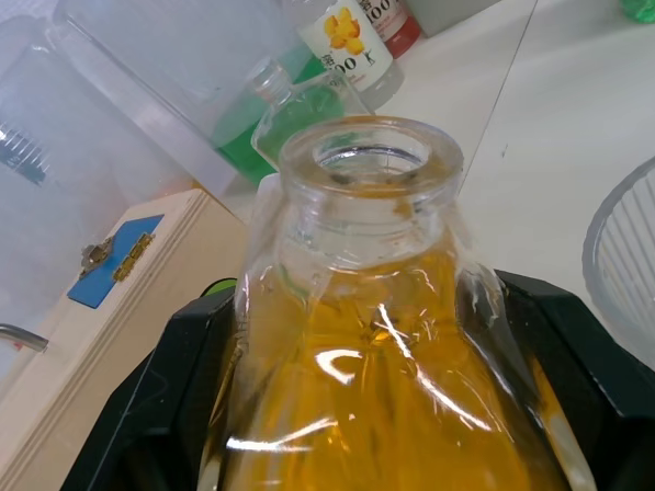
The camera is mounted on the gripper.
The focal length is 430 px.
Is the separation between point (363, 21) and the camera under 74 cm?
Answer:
Yes.
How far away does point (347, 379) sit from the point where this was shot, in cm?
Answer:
7.6 cm.
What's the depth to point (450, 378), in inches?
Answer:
2.9 in.
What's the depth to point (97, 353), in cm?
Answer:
19.1 cm.
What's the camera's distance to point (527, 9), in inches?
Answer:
15.1 in.
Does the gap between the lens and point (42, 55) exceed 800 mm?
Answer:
No.
